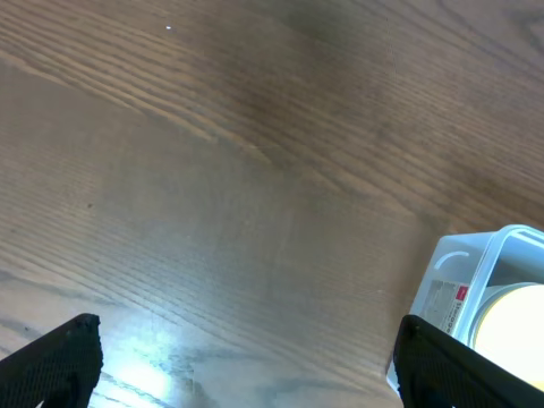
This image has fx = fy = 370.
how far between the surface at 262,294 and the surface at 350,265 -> 94 mm
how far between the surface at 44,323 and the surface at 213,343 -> 161 mm
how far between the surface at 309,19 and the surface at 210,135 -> 162 mm
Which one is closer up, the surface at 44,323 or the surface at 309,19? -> the surface at 44,323
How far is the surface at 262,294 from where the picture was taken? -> 363 mm
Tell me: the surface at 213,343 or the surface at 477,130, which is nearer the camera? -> the surface at 213,343
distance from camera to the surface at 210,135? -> 365 mm
